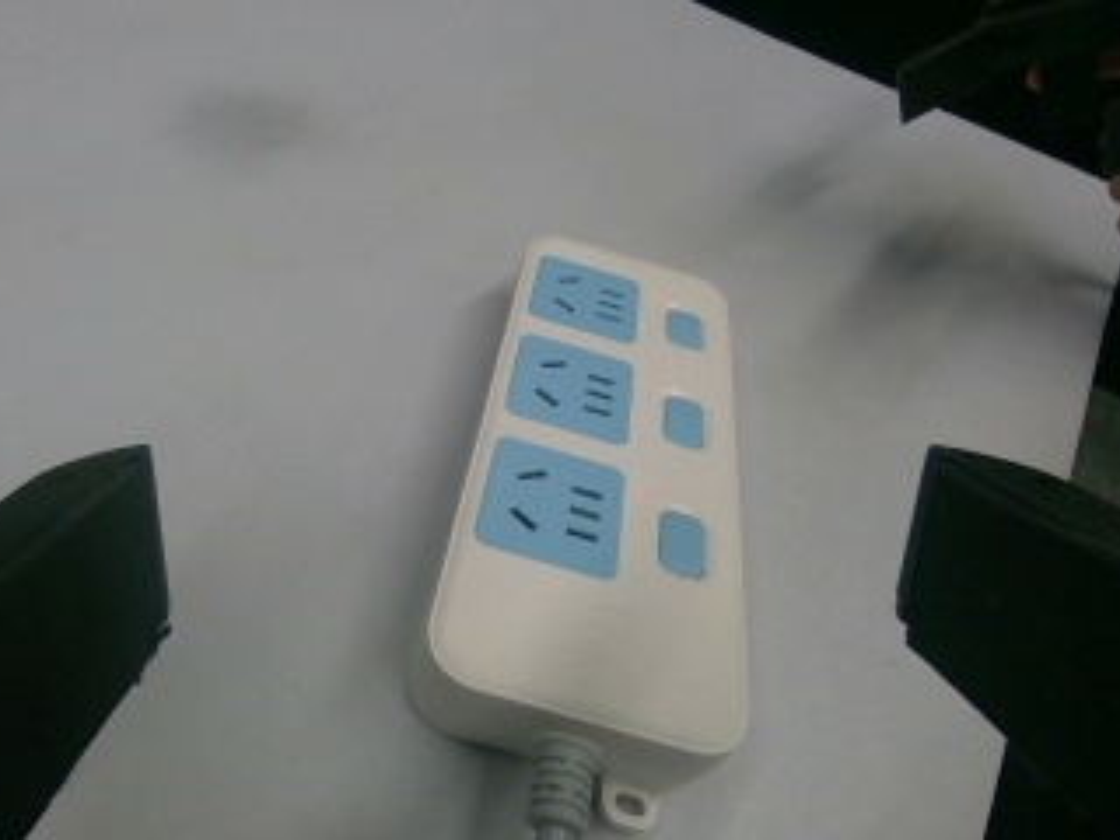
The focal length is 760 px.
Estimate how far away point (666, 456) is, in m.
0.197
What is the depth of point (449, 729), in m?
0.164
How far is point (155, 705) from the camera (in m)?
0.161
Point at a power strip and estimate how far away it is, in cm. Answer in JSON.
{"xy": [579, 670], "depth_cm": 15.3}
